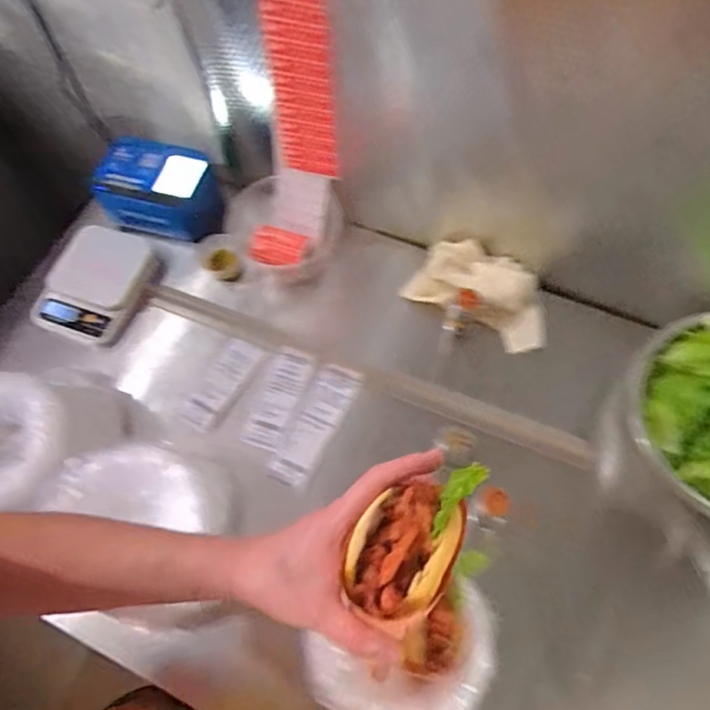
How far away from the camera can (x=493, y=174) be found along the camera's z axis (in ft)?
2.418

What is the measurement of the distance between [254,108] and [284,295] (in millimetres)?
270

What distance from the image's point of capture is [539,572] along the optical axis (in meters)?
0.835

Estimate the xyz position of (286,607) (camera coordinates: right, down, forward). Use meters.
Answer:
(-0.046, 0.169, 0.371)

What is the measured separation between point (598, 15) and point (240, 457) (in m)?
0.655

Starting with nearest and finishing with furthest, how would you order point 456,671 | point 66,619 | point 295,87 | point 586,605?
1. point 456,671
2. point 66,619
3. point 295,87
4. point 586,605

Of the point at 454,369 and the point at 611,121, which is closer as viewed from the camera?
the point at 611,121

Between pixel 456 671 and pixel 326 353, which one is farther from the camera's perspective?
pixel 326 353

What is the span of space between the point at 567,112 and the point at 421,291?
0.987 ft

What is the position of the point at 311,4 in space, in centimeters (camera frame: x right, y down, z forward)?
(-4.7, -38.1, 60.3)

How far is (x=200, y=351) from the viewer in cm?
82.3

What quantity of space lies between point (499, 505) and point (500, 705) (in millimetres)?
368

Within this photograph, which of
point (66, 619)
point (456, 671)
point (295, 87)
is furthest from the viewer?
point (295, 87)

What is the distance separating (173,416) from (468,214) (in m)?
0.509

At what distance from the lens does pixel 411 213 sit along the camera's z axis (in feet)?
2.698

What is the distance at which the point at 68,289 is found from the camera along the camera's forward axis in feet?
2.793

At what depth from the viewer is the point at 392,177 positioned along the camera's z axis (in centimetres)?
77.0

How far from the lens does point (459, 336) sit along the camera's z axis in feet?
2.698

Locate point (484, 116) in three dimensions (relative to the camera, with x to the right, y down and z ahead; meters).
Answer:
(0.155, -0.285, 0.661)

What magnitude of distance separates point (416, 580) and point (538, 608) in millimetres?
592

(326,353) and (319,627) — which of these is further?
(326,353)

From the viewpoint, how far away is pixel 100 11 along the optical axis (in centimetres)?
77.0

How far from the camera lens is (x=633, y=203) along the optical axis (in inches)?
28.49
